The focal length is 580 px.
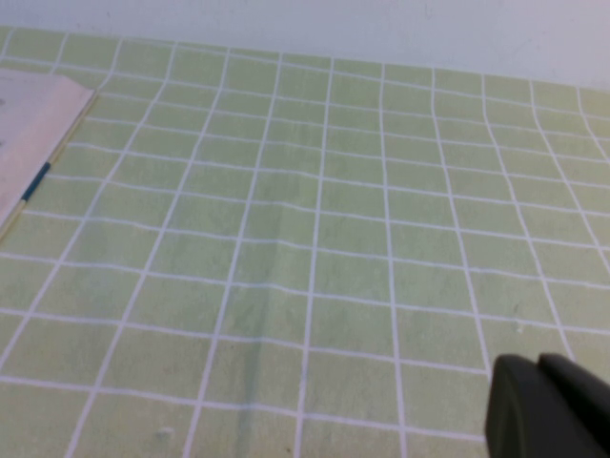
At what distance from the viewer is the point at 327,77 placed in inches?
21.15

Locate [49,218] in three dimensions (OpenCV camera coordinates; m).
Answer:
(-0.158, -0.014, 0.363)

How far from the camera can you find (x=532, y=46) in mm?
554

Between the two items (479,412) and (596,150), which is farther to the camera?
(596,150)

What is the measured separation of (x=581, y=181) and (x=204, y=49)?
0.35 m

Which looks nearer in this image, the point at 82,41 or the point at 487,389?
the point at 487,389

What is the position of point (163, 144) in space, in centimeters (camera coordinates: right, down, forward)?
(-10.6, -7.3, 43.9)

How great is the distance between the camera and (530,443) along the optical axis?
0.275 feet

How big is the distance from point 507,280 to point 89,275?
0.25 m

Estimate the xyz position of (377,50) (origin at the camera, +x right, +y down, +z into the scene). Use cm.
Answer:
(7.1, -18.4, 55.8)

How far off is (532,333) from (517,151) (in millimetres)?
204

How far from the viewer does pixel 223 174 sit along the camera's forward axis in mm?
419

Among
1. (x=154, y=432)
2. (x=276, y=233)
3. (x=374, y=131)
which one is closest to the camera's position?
(x=154, y=432)

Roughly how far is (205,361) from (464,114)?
13.66 inches

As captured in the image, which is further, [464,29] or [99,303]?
[464,29]

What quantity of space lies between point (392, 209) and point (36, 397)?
25.1cm

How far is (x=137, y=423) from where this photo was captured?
0.877ft

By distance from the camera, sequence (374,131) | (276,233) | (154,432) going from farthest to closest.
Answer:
(374,131)
(276,233)
(154,432)

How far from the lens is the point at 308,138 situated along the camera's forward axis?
0.47 meters

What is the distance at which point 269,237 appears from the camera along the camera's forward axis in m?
0.37

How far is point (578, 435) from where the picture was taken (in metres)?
0.09

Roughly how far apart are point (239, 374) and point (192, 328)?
1.53 inches

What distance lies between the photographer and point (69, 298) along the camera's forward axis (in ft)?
1.04
